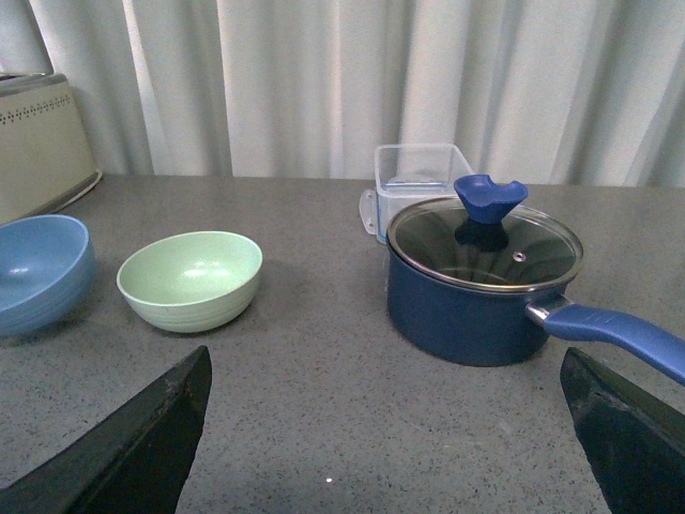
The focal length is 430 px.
Of the two sideways gaps around the long handle, is the gap to the left border the larger one?
yes

Which way should the green bowl at <188, 283> slide to get closer to the centre of the photo, right or left?
right

